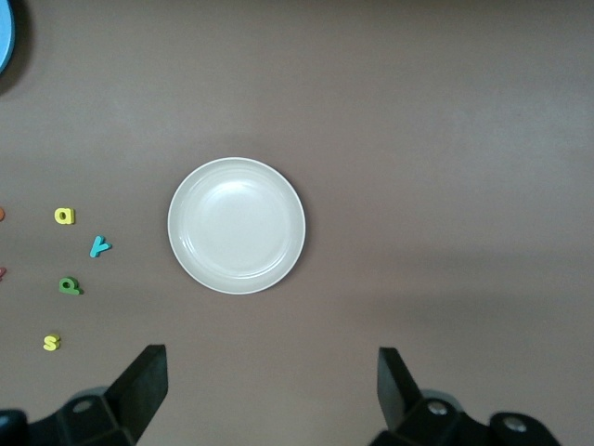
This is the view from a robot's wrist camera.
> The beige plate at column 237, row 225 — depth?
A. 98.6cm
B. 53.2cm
B
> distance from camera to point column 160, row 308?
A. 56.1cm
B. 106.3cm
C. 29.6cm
A
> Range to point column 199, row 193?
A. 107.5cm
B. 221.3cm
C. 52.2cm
C
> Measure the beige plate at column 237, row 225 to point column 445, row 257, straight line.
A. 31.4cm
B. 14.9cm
A
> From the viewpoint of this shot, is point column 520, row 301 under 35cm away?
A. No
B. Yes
A
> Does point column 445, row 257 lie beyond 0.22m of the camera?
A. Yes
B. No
A
